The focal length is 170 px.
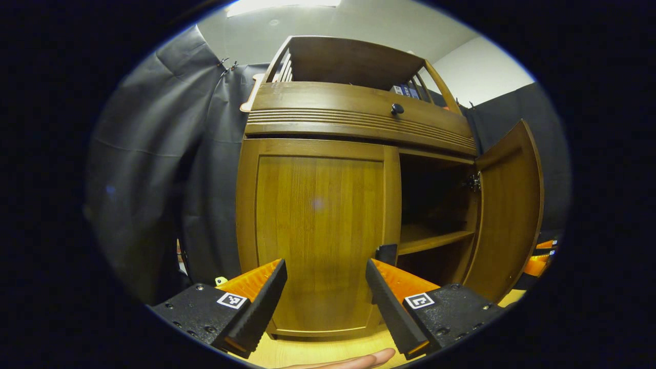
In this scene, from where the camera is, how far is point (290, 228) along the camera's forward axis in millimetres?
227

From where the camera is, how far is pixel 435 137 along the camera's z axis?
10.85 inches

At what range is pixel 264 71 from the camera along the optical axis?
62.3 centimetres

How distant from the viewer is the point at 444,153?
0.29 m

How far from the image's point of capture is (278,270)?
124mm

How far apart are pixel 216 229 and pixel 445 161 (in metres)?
0.81

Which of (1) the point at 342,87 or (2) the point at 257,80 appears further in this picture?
(2) the point at 257,80

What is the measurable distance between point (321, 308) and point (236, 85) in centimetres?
104.7

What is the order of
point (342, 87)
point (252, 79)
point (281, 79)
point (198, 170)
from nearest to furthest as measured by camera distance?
point (342, 87), point (281, 79), point (198, 170), point (252, 79)

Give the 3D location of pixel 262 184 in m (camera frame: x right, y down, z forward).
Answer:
(-0.095, -0.005, 0.228)

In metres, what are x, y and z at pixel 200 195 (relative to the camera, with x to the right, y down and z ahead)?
(-0.499, 0.034, 0.503)

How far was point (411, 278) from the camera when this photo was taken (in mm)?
96

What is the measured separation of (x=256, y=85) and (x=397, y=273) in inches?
36.51

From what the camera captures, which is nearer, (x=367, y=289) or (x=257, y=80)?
(x=367, y=289)

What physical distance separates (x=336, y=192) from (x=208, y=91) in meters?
0.81

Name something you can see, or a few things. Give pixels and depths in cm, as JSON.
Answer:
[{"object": "small dark knob", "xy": [397, 108], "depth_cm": 25.5}, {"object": "shoe cabinet", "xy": [353, 110], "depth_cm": 26.3}]

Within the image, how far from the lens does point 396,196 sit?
250 millimetres

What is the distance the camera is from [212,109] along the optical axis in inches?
21.32
